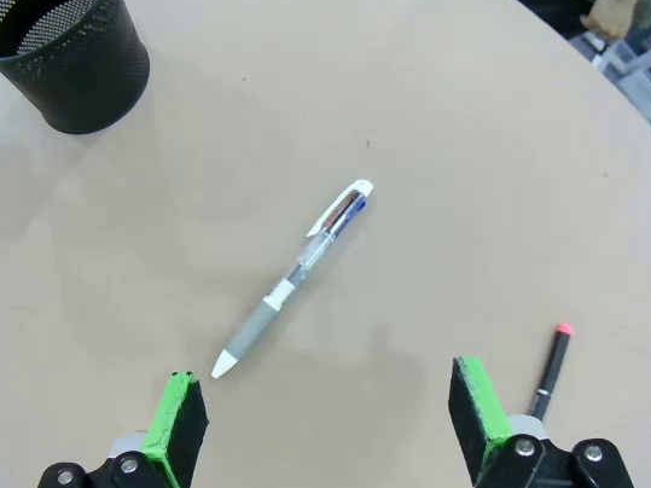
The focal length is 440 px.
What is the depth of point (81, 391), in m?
0.223
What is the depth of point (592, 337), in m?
0.275
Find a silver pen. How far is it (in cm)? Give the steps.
Pixel: (325, 231)
Endpoints: (211, 376), (367, 180)
Apparent span = √((367 − 211)² + (376 − 180)²) = 251 px
Actual span ≈ 14.5 cm
Distance from the camera = focal length × actual span ÷ apparent span = 440 × 14.5 ÷ 251 = 25.4 cm
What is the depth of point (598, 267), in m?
0.280
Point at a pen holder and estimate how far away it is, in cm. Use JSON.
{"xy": [79, 62], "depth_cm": 17.3}
